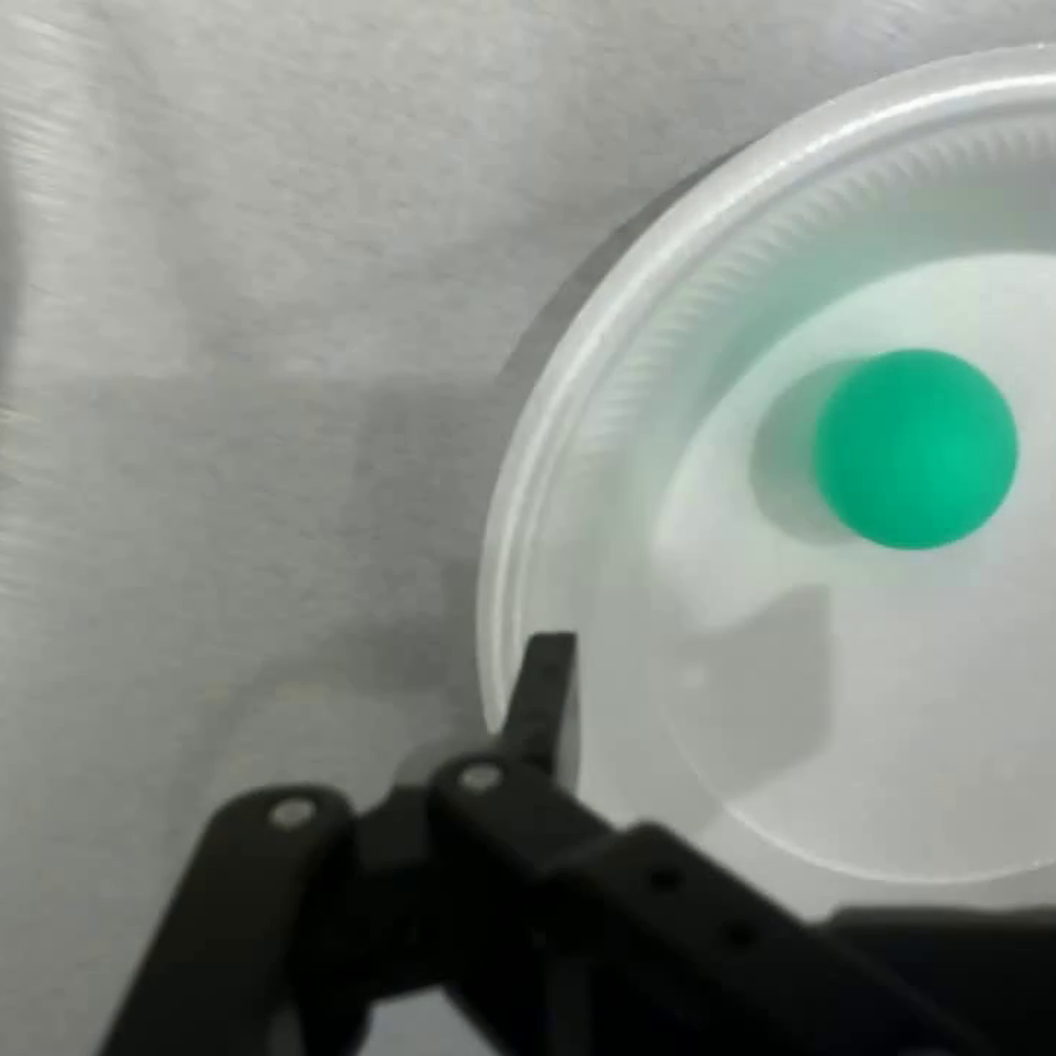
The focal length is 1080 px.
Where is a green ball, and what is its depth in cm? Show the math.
Pixel: (915, 430)
Opposite edges: (814, 449), (1017, 449)
Apparent size = 1017 - 814 = 203 px
True size ≈ 3.8 cm
Distance from the camera = focal length × true size / apparent size = 1080 × 3.8 / 203 = 20.2 cm
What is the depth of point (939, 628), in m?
0.253
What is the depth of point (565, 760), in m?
0.141
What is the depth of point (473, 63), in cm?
20.4
